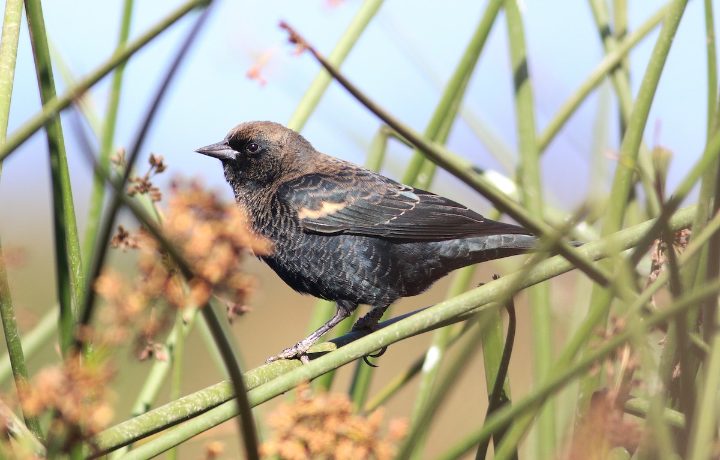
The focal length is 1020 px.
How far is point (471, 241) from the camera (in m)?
0.518
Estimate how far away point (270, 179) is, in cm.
57.0
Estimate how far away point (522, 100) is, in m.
0.423
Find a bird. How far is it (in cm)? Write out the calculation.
Position in the image: (350, 225)
Edge pixels: (198, 150), (535, 250)
Size in pixels = √((535 − 198)² + (250 − 150)²) = 352 px
True size ≈ 18.5 cm
Distance from the camera = focal length × true size / size in pixels = 1020 × 18.5 / 352 = 53.6 cm
